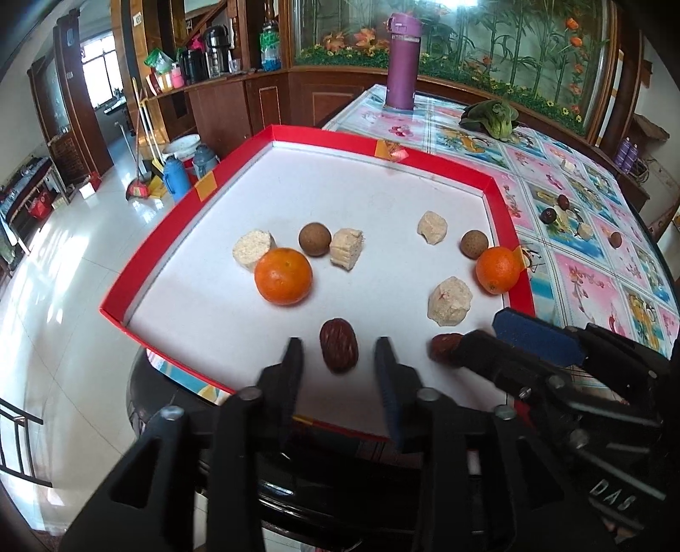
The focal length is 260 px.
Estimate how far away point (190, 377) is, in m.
0.126
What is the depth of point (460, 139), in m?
0.363
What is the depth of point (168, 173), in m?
1.211
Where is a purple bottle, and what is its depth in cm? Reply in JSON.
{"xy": [403, 72], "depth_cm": 39.1}
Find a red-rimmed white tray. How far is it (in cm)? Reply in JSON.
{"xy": [204, 187], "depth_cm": 19.1}
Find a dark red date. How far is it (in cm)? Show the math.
Location: (339, 350)
Edge pixels: (321, 349), (357, 342)
Apparent size = sqrt((357 - 321)**2 + (349 - 342)**2) = 37 px
Physical size ~ 1.8 cm
Distance from the camera = focal length * physical size / apparent size = 260 * 1.8 / 37 = 12.6 cm
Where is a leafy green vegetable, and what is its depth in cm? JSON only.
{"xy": [489, 117], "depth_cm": 36.3}
